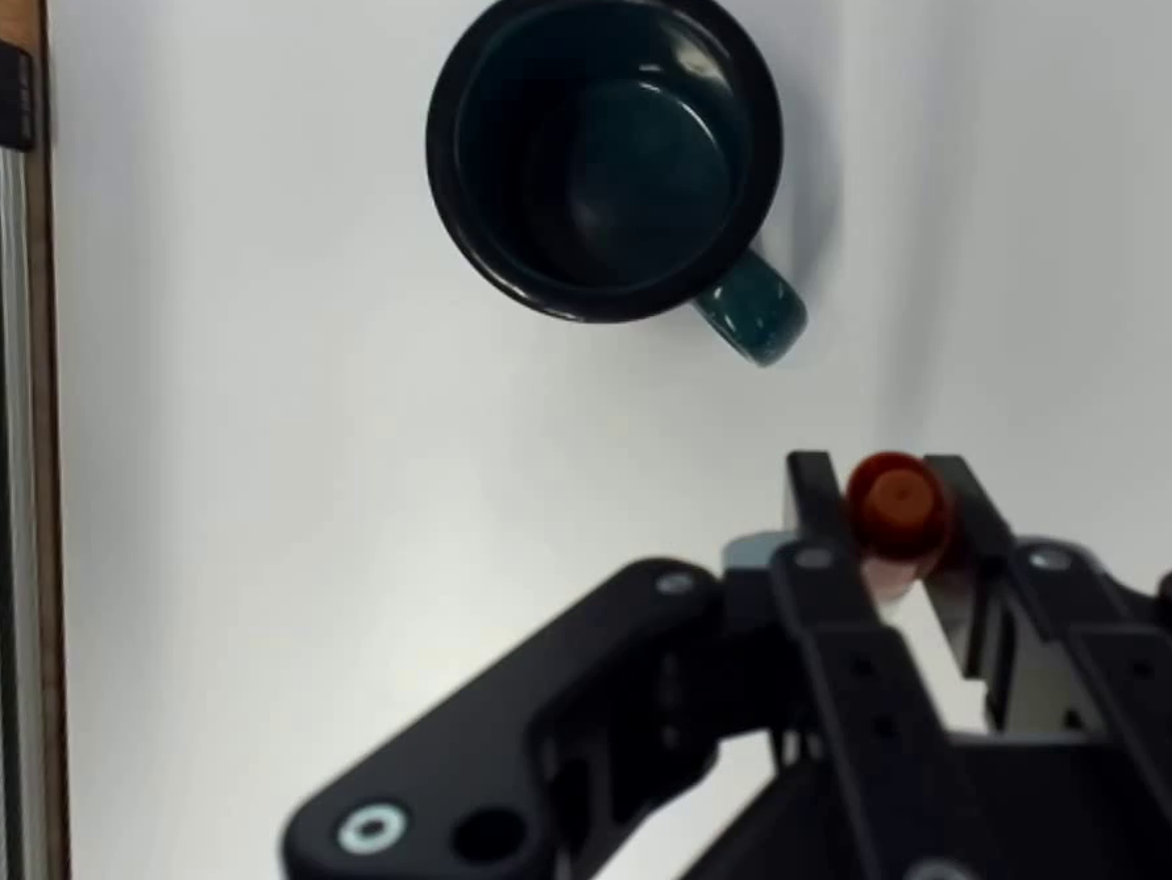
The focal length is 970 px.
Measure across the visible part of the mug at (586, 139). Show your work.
Physical size ≈ 10.3 cm
Endpoints: (430, 103), (776, 184)
Size in pixels = √((776 - 430)² + (184 - 103)²) = 355 px
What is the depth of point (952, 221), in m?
0.375
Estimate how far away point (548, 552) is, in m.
0.383
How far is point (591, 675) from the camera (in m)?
0.102
